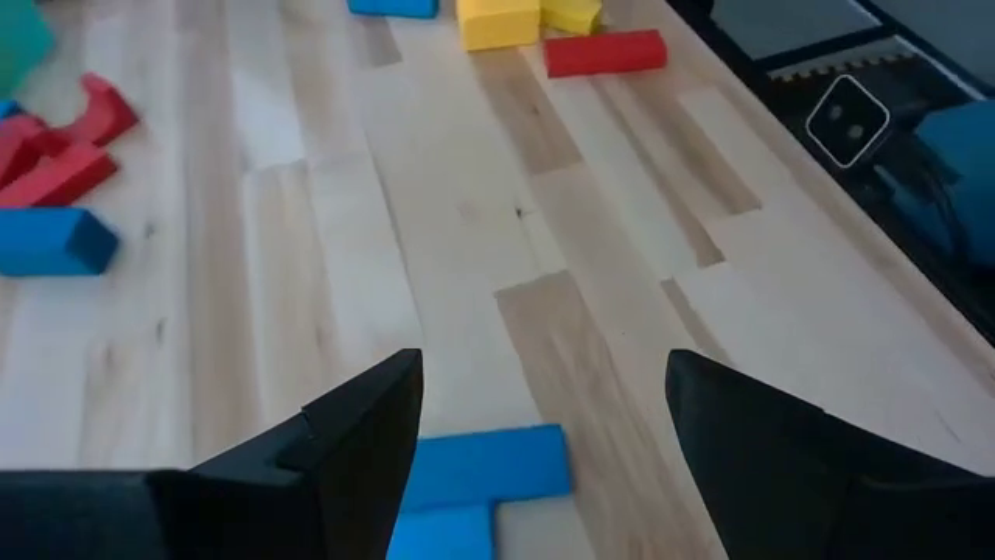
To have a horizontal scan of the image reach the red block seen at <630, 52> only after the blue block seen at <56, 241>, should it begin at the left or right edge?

left

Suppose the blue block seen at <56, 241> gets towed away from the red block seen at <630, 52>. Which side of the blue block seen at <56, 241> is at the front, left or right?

left

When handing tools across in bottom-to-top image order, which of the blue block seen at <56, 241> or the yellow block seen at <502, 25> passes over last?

the yellow block

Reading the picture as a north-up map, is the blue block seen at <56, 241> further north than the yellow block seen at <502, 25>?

no

